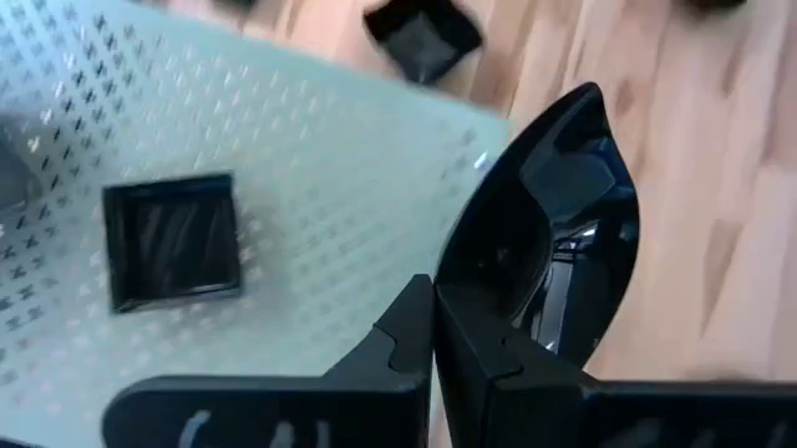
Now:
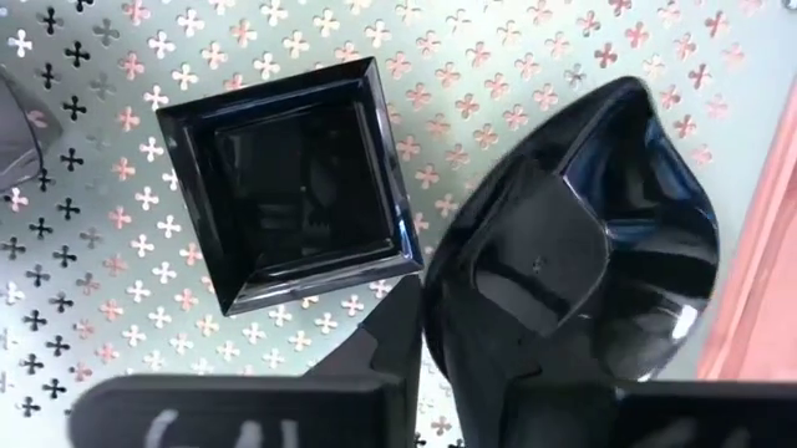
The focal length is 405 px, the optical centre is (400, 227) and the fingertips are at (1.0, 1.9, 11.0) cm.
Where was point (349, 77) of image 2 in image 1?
[220, 181]
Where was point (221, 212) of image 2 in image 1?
[127, 251]
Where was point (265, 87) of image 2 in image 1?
[170, 183]
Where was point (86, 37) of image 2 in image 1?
[75, 143]
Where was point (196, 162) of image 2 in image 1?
[120, 219]
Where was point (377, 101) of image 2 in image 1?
[234, 196]
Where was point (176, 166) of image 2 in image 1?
[107, 220]
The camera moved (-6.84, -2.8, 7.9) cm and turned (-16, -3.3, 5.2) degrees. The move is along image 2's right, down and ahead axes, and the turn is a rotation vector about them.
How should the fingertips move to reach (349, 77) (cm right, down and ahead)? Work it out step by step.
In image 1: (220, 181)
Lens distortion: small
With the camera's turn undone = (220, 181) rotated by (16, 3.3, -5.2) degrees = (227, 79)
Disparity in x = 227 - 349 = -122 px
Pixels from centre = 227 - 400 = -173 px
Depth = (focal length * move right - pixels from centre * move ahead) / disparity = (405 * (-6.84) - (-173) * 7.9) / (-122) = (-2770.2 - (-1366.7)) / (-122) = -1403.5 / (-122) = 11.5 cm
Right of the camera = (x - centre x) * depth / focal length = (349 - 400) * 11.5 / 405 = -1.4 cm
Down from the camera = (y - centre y) * depth / focal length = (77 - 227) * 11.5 / 405 = -4.3 cm
Offset = (right, down, depth) - fingertips = (-1.4, -4.3, 11.5) - (1.0, 1.9, 11.0) = (-2.4, -6.2, 0.5) cm
Would closing now pinch that exact spot? no
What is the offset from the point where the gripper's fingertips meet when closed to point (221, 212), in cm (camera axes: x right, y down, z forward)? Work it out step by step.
In image 1: (127, 251)
Lens distortion: small
With the camera's turn undone = (127, 251) rotated by (16, 3.3, -5.2) degrees = (154, 161)
Disparity in x = 154 - 221 = -67 px
Pixels from centre = 154 - 400 = -246 px
Depth = (focal length * move right - pixels from centre * move ahead) / disparity = (405 * (-6.84) - (-246) * 7.9) / (-67) = (-2770.2 - (-1943.4)) / (-67) = -826.8 / (-67) = 12.3 cm
Right of the camera = (x - centre x) * depth / focal length = (221 - 400) * 12.3 / 405 = -5.4 cm
Down from the camera = (y - centre y) * depth / focal length = (212 - 227) * 12.3 / 405 = -0.5 cm
Offset = (right, down, depth) - fingertips = (-5.4, -0.5, 12.3) - (1.0, 1.9, 11.0) = (-6.4, -2.4, 1.3) cm
Would closing now pinch that exact spot? no
